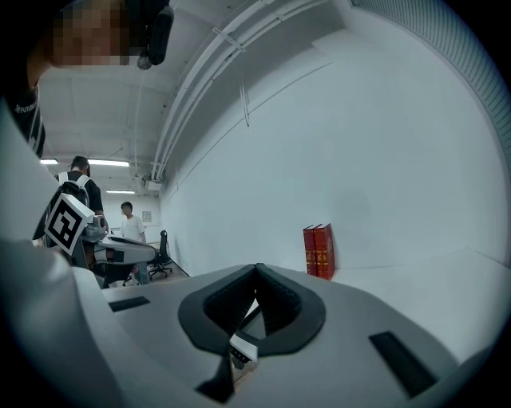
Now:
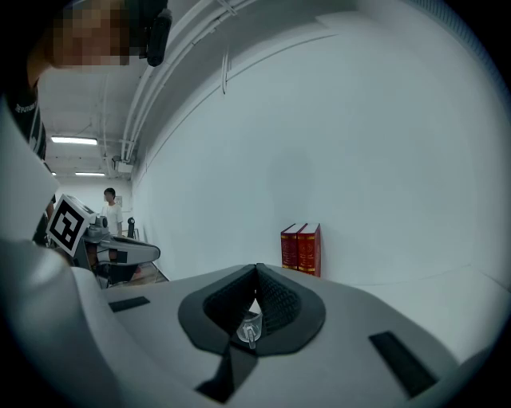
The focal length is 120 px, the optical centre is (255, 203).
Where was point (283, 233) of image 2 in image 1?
[304, 229]
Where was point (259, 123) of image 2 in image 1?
[280, 153]
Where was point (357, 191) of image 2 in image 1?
[354, 198]
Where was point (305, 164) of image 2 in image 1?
[316, 183]
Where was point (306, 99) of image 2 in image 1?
[314, 132]
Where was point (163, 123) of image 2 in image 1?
[190, 148]
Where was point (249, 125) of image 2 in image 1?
[273, 154]
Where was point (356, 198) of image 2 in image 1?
[354, 203]
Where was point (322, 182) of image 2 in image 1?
[329, 194]
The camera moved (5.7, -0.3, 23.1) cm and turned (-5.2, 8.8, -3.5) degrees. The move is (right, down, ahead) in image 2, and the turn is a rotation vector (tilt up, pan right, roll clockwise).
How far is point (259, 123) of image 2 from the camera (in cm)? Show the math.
Same point in image 1: (280, 153)
Lens distortion: too large to triangulate
Depth ≈ 56.8 cm
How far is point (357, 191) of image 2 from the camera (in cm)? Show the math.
Same point in image 1: (354, 198)
Lens distortion: too large to triangulate
Depth ≈ 36.3 cm
